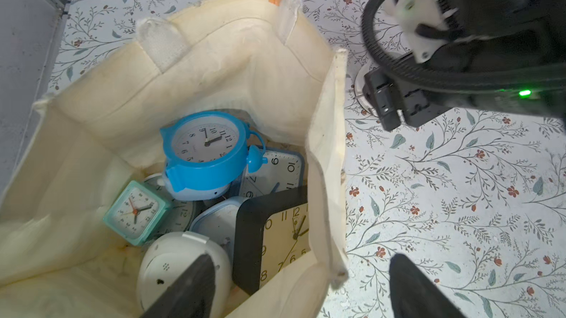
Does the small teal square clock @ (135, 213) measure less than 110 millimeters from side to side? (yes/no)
Yes.
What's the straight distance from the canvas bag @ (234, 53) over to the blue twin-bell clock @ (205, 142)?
About 118 millimeters.
